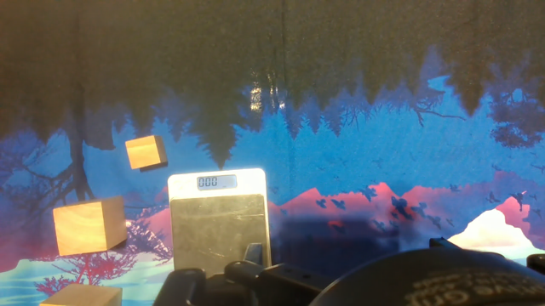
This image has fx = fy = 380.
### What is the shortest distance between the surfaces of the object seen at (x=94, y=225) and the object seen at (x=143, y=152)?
1.5 inches

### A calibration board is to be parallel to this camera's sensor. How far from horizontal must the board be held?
1°

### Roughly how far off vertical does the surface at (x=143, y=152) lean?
90°

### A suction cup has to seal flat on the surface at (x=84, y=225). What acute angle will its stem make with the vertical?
2°

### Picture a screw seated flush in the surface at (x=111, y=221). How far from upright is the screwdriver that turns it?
89°

